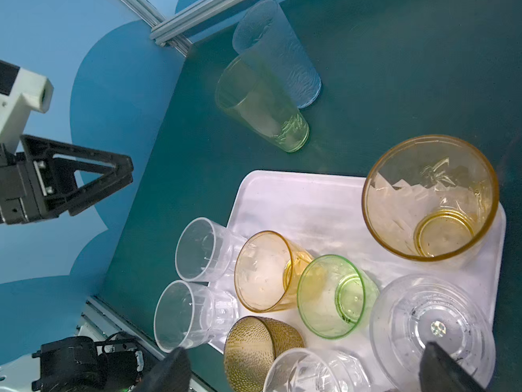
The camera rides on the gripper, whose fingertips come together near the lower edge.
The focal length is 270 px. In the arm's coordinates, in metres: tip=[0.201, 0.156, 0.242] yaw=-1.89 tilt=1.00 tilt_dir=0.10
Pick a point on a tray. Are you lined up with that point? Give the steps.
Tray: at (303, 204)
Spot straight below the gripper: (418, 339)
Offset right in the picture ≈ -0.134 m
Offset up in the picture ≈ 0.173 m
Picture right, in the arm's axes = (cos(yaw), sin(yaw)) = (cos(-1.89), sin(-1.89)) = (-0.314, -0.949)
Picture up, in the arm's axes = (-sin(yaw), cos(yaw)) = (0.949, -0.314)
Move = offset right × picture right + offset up × picture up = -0.134 × (-0.314, -0.949) + 0.173 × (0.949, -0.314) = (0.206, 0.073) m
Target = tip + move = (0.201, 0.156) + (0.206, 0.073) = (0.407, 0.229) m
Distance to move = √(0.206² + 0.073²) = 0.219 m
Lined up (within 0.02 m)? 0.219 ≥ 0.02, so no
